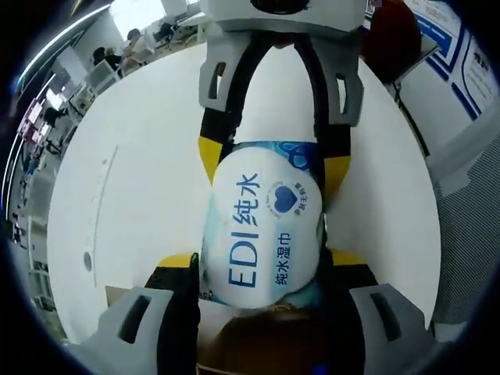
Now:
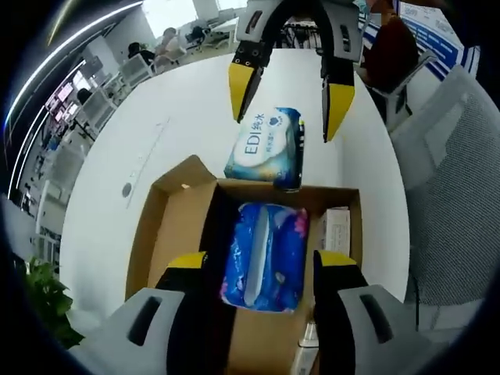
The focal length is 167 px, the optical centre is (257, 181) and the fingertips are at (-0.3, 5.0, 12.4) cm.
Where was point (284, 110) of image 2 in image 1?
[299, 156]
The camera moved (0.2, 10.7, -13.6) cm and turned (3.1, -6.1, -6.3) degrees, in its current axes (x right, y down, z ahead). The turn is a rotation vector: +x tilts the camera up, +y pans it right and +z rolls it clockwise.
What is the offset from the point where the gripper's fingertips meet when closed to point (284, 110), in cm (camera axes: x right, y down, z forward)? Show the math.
Match in image 1: (299, 156)
Lens distortion: too large to triangulate
Depth by eye ≈ 25.3 cm
Right of the camera ≈ 4.5 cm
Down from the camera ≈ -11.6 cm
Offset = (right, down, depth) − fingertips = (4.5, -11.6, 25.3) − (-0.3, 5.0, 12.4) = (4.8, -16.6, 12.9) cm
If I closed now, would that point be between the fingertips? no
